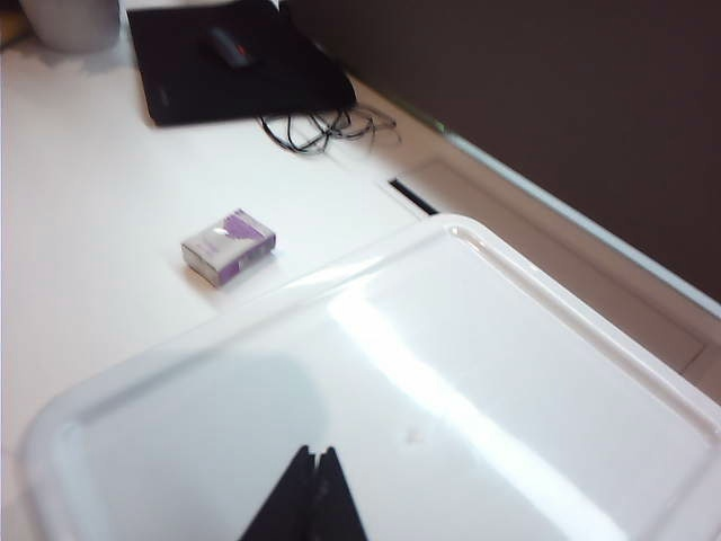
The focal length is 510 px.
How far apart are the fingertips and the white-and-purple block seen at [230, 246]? 16.5 in.
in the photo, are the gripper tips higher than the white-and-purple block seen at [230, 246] No.
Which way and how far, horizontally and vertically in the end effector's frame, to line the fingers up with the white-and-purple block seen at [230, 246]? Left by 5.1 in / down by 6.2 in.
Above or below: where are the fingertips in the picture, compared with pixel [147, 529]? Above.
